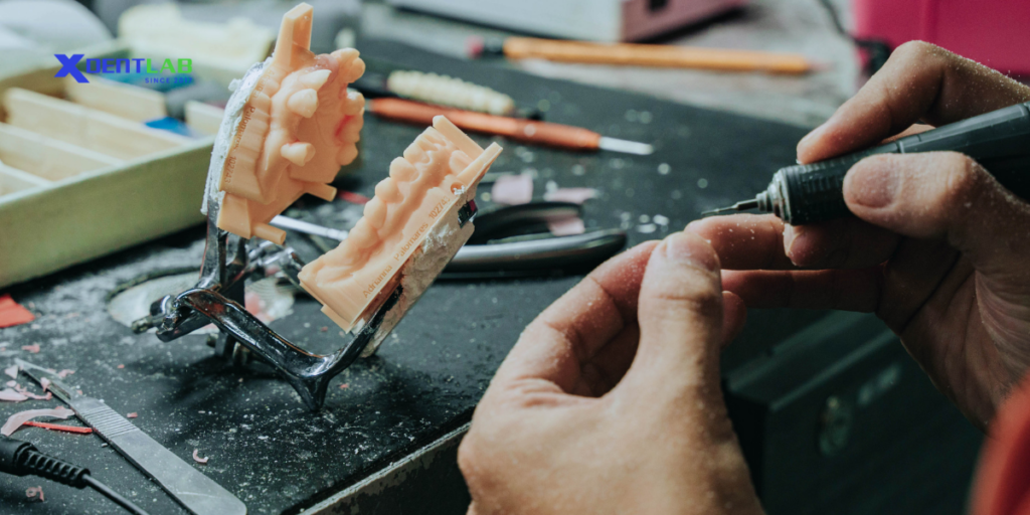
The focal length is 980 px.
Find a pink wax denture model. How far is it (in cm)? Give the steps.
Pixel: (402, 229)
Edges: (333, 320), (471, 139)
Apparent span = √((471 − 333)² + (320 − 139)²) = 228 px
True span ≈ 7.0 cm
Depth = focal length × true span / apparent span = 980 × 7.0 / 228 = 30.1 cm
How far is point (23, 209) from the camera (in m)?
0.38
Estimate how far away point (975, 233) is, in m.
0.28
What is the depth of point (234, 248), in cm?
33.6
